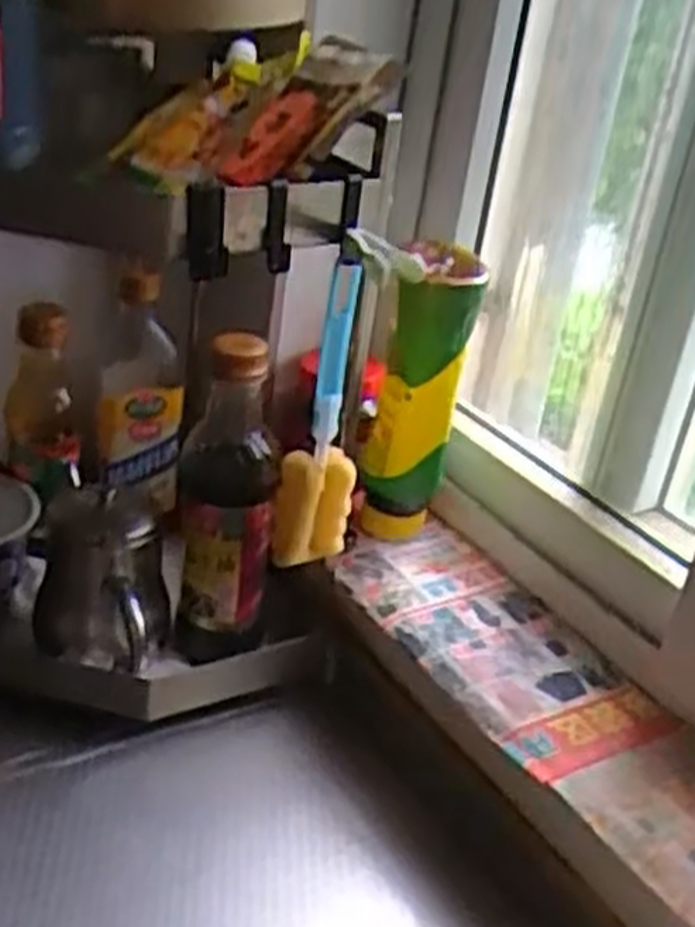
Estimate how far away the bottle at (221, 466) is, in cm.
85.0
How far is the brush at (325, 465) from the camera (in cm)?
77.6
